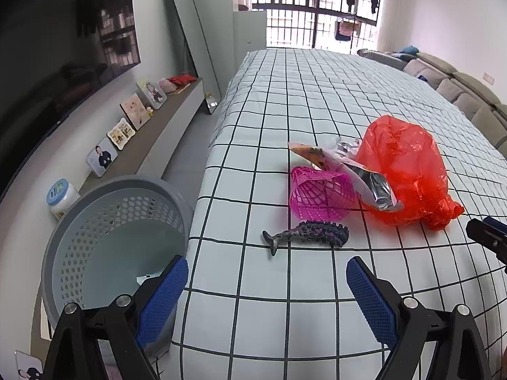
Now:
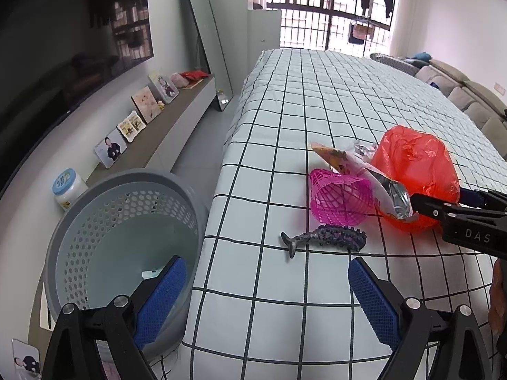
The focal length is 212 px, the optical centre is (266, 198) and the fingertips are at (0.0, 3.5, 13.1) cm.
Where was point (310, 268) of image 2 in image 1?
[293, 265]
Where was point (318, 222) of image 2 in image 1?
[298, 218]
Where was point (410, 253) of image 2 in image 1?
[396, 246]
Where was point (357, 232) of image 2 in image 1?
[339, 227]
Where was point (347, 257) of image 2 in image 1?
[330, 253]
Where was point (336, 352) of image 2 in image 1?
[322, 348]
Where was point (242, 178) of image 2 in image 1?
[225, 180]
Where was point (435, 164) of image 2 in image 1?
[421, 156]
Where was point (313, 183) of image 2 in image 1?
[293, 181]
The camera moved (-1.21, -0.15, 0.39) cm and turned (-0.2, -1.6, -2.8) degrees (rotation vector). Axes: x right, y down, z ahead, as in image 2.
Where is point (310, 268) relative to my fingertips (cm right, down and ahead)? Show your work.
In image 1: (293, 265)
Lens distortion: too large to triangulate
Depth ~ 16.4 cm
Right of the camera ~ 3.6 cm
Down from the camera ~ 5.7 cm
Offset = (right, down, depth) - fingertips = (3.6, 5.7, 16.4) - (0.0, 3.5, 13.1) = (3.6, 2.2, 3.3) cm
Between the fingers? no
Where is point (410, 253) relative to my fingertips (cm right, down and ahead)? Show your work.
In image 1: (396, 246)
Lens distortion: too large to triangulate
Depth ~ 17.1 cm
Right of the camera ~ 14.3 cm
Down from the camera ~ 5.5 cm
Offset = (right, down, depth) - fingertips = (14.3, 5.5, 17.1) - (0.0, 3.5, 13.1) = (14.3, 2.0, 4.0) cm
Between the fingers? no
